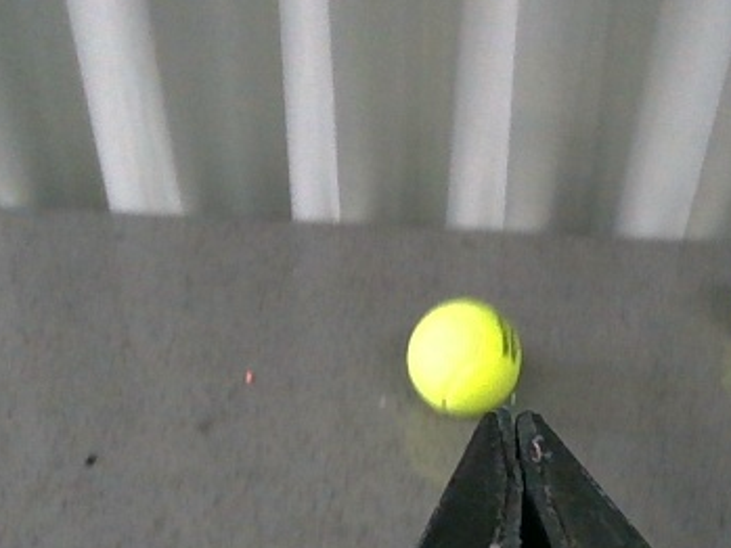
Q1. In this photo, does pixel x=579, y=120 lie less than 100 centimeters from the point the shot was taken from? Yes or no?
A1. Yes

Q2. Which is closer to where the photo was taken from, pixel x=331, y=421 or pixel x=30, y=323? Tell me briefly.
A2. Pixel x=331, y=421, it seems.

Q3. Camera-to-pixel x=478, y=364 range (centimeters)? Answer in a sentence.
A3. Its depth is about 47.0 centimeters.

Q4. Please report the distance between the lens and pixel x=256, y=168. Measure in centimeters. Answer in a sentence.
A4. That's 72.7 centimeters.

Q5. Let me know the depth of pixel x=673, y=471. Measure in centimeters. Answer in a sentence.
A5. Pixel x=673, y=471 sits about 46.7 centimeters away.

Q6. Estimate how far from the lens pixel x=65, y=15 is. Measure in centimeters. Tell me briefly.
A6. 64.6 centimeters from the camera.

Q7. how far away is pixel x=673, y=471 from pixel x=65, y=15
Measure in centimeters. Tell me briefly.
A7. Straight line: 53.8 centimeters.

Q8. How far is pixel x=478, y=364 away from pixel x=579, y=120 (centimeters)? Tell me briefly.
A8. Around 27.7 centimeters, point to point.

